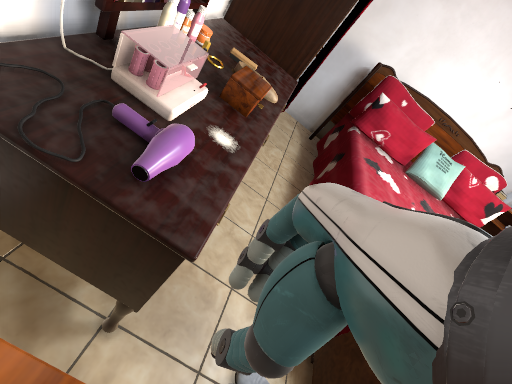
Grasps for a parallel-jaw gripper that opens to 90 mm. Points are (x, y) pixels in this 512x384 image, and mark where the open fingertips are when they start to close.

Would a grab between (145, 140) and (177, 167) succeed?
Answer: Yes

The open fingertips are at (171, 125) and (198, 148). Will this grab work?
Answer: No

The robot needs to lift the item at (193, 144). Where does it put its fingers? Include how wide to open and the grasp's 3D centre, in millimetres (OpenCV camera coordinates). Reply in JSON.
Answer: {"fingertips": [[147, 138], [182, 164]], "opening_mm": 88, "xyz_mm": [-192, -85, 564]}

